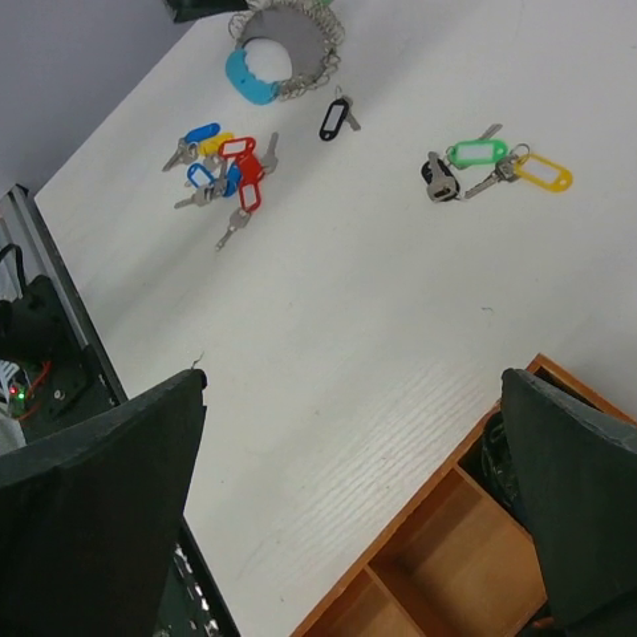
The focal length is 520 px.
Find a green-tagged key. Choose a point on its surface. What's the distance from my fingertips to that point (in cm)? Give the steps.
Where the fingertips would meet: pixel (353, 378), depth ≈ 14.9 cm
Green-tagged key: pixel (479, 151), depth ≈ 44.2 cm
Forward = object depth - fingertip depth = 44.2 - 14.9 = 29.3 cm
Right of the fingertips ≈ 10.5 cm
Down from the fingertips ≈ -16.1 cm
Distance = √(forward² + right² + down²) = √(29.3² + 10.5² + (-16.1)²) = 35.0 cm
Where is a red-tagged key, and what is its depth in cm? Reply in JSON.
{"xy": [240, 146], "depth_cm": 57.4}
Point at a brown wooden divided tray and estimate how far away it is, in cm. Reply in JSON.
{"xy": [453, 567], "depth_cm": 34.0}
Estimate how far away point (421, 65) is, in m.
0.507
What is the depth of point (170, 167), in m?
0.616
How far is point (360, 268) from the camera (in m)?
0.456
